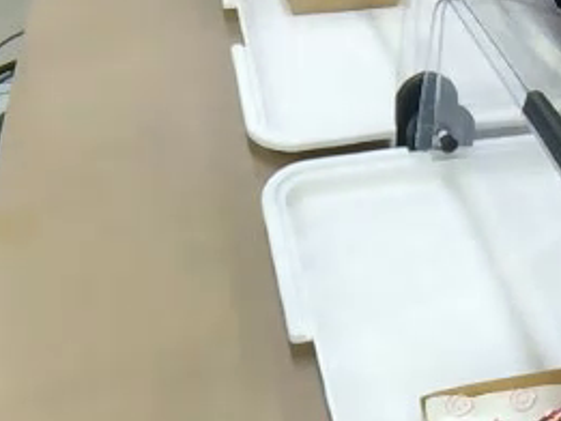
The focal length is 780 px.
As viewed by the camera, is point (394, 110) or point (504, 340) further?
point (394, 110)

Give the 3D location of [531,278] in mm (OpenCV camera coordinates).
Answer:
(186, 48, 555)

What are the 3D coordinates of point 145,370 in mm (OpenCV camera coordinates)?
(-95, 109, 526)

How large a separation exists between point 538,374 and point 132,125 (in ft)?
1.502

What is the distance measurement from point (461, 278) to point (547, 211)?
0.351 ft

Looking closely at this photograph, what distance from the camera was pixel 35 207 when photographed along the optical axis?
0.666m

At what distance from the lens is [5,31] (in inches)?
109.37

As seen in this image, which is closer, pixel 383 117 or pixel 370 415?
pixel 370 415

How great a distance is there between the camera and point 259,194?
65.2cm

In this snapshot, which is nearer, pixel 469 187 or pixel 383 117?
pixel 469 187

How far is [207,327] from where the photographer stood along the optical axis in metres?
0.551

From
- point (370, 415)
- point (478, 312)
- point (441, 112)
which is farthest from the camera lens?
point (441, 112)

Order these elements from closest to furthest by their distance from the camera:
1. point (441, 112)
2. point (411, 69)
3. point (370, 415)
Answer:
point (370, 415), point (441, 112), point (411, 69)

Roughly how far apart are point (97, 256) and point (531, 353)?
1.118 ft

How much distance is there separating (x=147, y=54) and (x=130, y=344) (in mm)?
404

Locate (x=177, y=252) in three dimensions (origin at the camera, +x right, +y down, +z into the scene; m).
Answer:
(-0.081, 0.032, 0.611)

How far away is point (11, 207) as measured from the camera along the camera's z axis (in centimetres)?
67.2

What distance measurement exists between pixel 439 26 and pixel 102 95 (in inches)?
14.79

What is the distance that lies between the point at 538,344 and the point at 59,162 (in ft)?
1.501

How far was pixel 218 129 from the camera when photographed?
2.376 feet

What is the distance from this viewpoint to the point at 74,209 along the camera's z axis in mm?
659

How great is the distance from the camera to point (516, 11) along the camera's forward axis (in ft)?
1.675

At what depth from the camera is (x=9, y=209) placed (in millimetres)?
669
